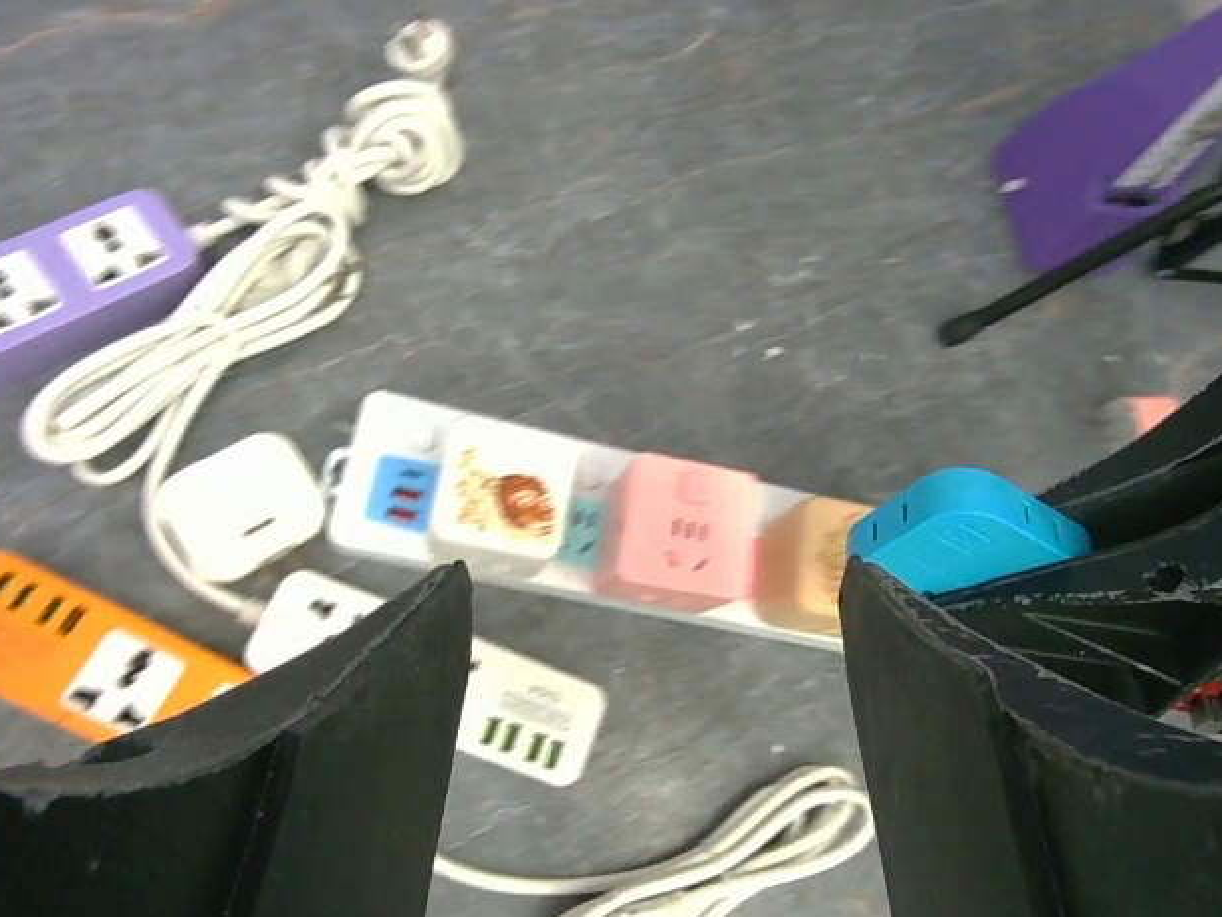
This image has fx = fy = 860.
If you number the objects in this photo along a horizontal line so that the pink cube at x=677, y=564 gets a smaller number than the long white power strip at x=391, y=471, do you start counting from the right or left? Right
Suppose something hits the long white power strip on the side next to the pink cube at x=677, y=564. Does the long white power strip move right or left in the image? Left
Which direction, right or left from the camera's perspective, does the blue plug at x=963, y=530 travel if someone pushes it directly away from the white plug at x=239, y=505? Right
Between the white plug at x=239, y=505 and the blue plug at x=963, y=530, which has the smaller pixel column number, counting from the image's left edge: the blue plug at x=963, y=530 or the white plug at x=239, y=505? The white plug
